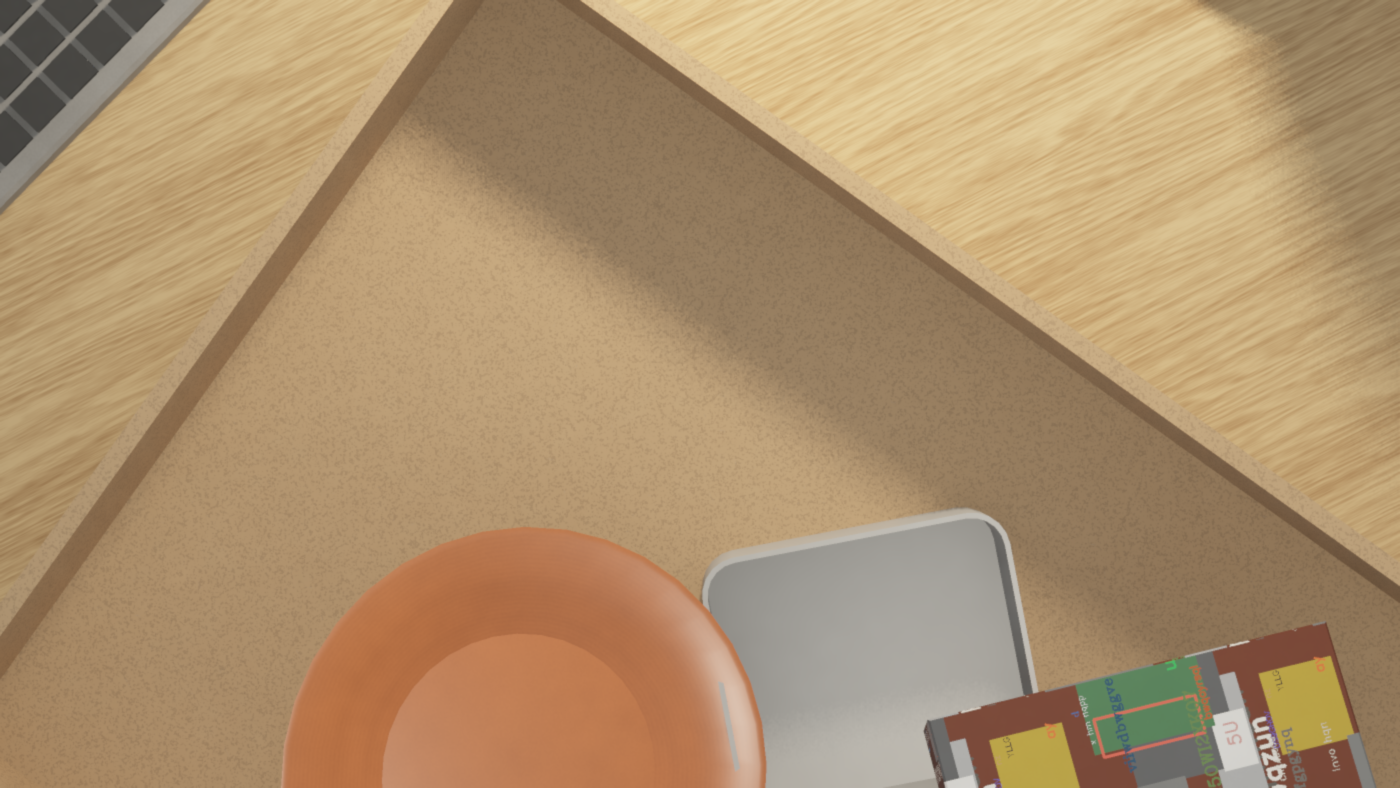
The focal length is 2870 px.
The tray located at (x=871, y=642): less than 26 in from camera?
nope
Compute the depth of pixel (x=106, y=467) in camera coordinates. Roughly is fine.
From the lens, pixel (x=106, y=467) is about 43 in away.
How much distance separates the camera from pixel (x=698, y=486)? Roughly is fine.
Pixel (x=698, y=486) sits 46 in from the camera.
What distance separates pixel (x=1270, y=293) from the camera? Roughly is fine.
The distance from the camera to pixel (x=1270, y=293) comes out to 46 in.
Measure how far pixel (x=1354, y=743) and the tray located at (x=871, y=642) are from each other. Roughly is fine.
The estimated distance from the tray located at (x=871, y=642) to pixel (x=1354, y=743) is 8 in.
Distance of pixel (x=1354, y=743) from the lens? Roughly is fine.
Seen from the camera, pixel (x=1354, y=743) lies at a depth of 43 in.
So how far away from us is pixel (x=1008, y=313) in this picture? Roughly is fine.
Pixel (x=1008, y=313) lies at roughly 45 in from the camera.
Compute the depth of pixel (x=465, y=766) in camera coordinates. Roughly is fine.
The distance between the lens and pixel (x=465, y=766) is 44 in.
